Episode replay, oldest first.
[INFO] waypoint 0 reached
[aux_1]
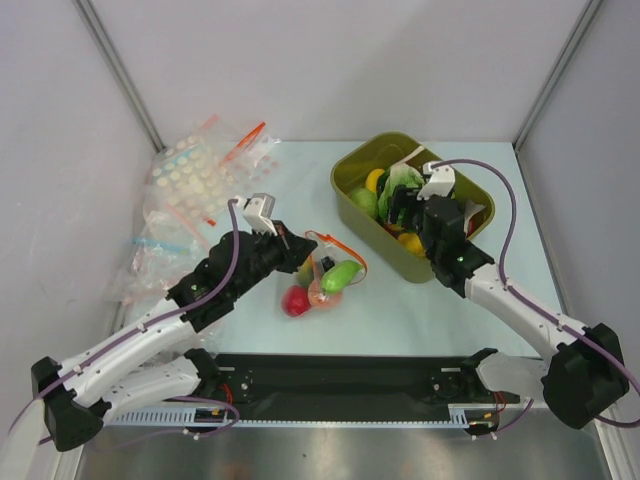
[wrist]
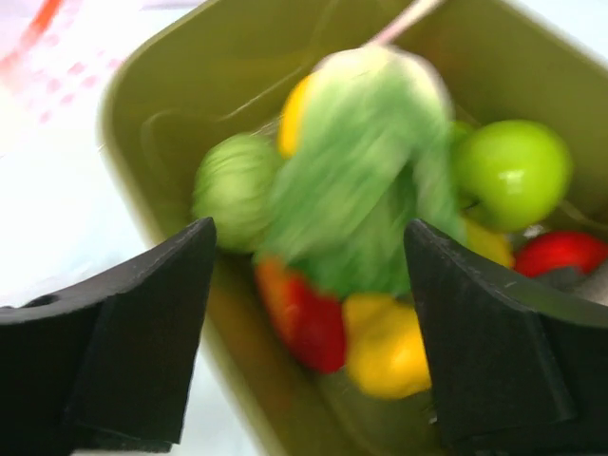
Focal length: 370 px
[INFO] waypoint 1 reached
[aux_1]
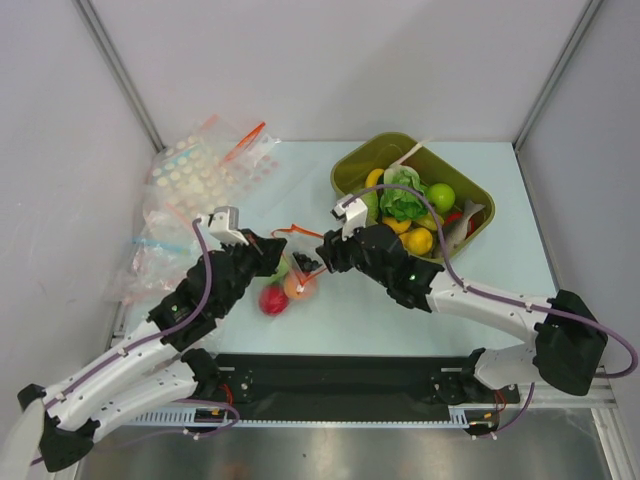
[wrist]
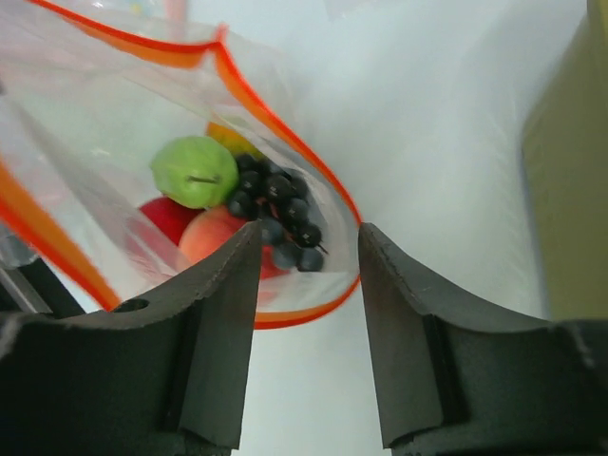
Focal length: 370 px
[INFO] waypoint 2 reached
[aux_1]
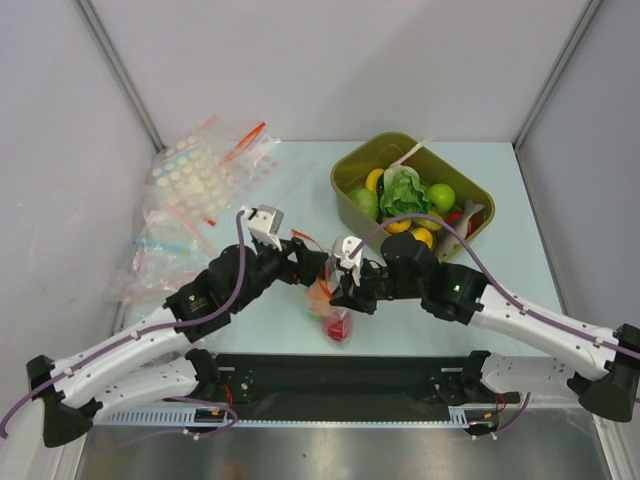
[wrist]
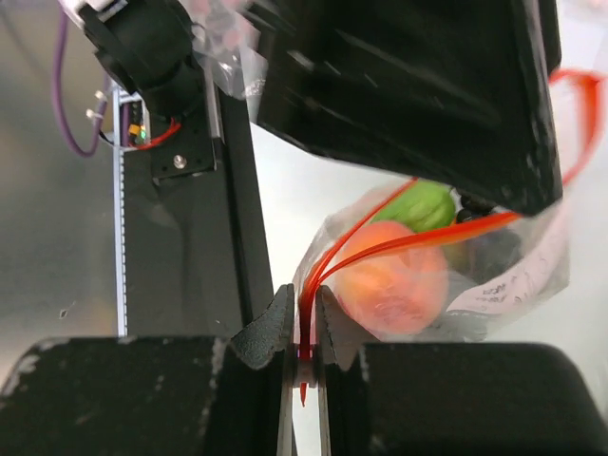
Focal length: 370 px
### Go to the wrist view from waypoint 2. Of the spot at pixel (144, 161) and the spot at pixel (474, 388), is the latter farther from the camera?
Nope.

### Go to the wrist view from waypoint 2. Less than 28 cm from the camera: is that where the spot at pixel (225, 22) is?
Nope.

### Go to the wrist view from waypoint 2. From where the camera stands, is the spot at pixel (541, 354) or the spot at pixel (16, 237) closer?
spot at pixel (541, 354)

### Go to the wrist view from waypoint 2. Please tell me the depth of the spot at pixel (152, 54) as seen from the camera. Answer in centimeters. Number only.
34.0

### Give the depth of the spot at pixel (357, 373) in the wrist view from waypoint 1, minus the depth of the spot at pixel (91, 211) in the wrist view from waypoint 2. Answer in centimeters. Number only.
-11.4

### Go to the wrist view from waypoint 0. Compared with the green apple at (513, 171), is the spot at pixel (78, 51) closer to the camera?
Nope.

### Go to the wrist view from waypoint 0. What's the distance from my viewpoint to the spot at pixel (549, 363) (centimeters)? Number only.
6.5

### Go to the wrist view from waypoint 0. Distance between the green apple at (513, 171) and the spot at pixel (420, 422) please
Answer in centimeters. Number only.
20.7

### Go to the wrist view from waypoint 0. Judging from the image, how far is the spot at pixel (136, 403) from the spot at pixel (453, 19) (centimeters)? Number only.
33.1

